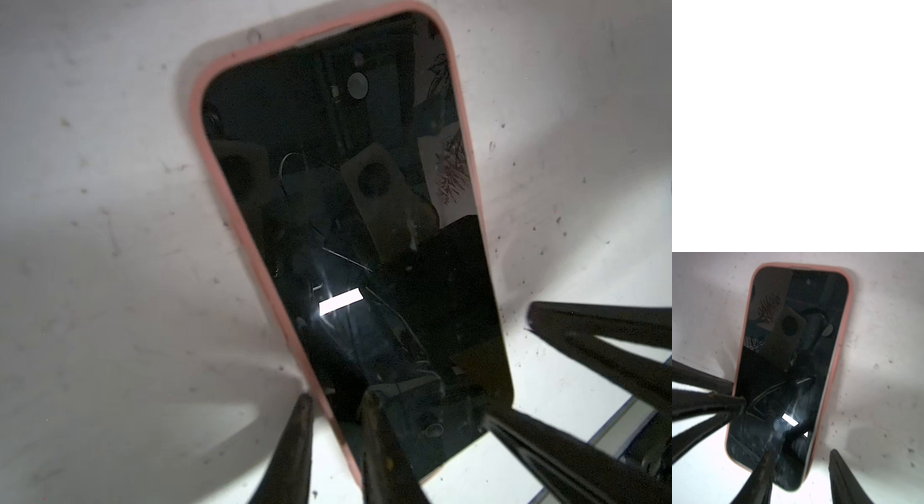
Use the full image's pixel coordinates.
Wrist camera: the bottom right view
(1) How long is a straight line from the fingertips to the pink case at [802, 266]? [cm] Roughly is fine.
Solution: 12
